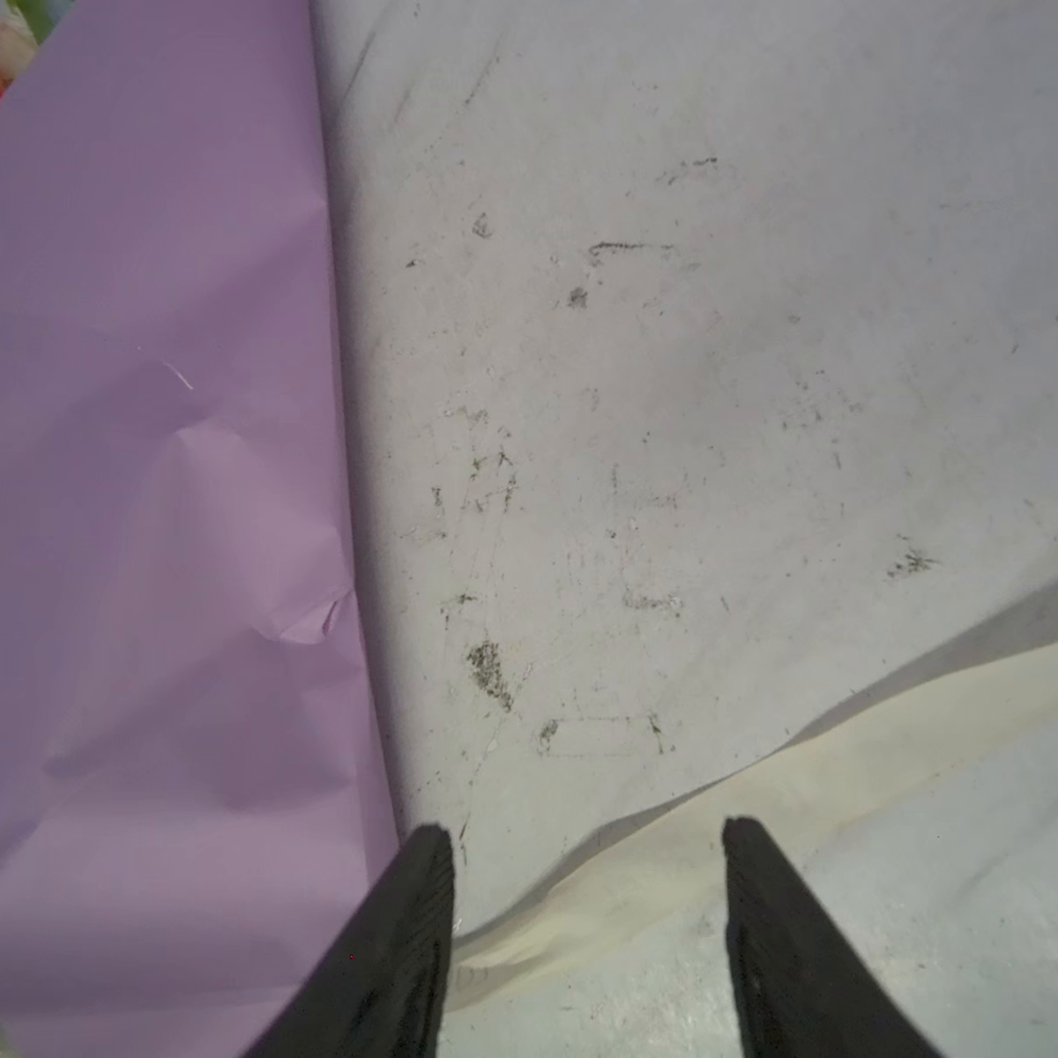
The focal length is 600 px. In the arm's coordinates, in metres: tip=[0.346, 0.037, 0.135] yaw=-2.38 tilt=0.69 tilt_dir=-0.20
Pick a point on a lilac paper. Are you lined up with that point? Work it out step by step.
Lilac paper: at (46, 402)
Where the gripper would land, going straight down: (723, 699)
Gap right in the image ≈ -0.271 m
Gap up in the image ≈ 0.110 m
Image right, in the arm's axes = (cos(yaw), sin(yaw)) = (cos(-2.38), sin(-2.38)) = (-0.724, -0.690)
Image up, in the arm's axes = (-sin(yaw), cos(yaw)) = (0.690, -0.724)
Move = gap right * image right + gap up * image up = -0.271 * (-0.724, -0.690) + 0.110 * (0.690, -0.724) = (0.272, 0.107) m
New position = tip + move = (0.346, 0.037) + (0.272, 0.107) = (0.618, 0.144) m
Distance to move = sqrt(0.272^2 + 0.107^2) = 0.292 m
Lined up (within 0.02 m)? 0.292 >= 0.02, so no
